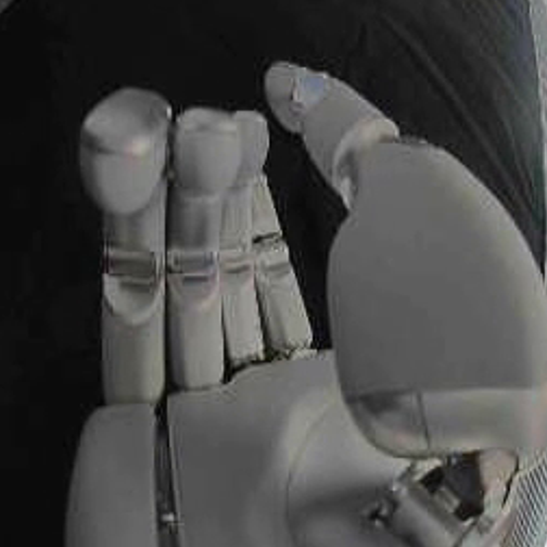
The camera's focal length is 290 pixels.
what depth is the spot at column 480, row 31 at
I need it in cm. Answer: 92.5
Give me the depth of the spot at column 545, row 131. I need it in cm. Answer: 105.9
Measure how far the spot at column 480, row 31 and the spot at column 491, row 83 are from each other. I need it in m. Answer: 0.243
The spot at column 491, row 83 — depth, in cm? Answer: 92.3
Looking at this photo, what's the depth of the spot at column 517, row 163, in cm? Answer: 95.9
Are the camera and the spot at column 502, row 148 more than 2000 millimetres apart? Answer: no
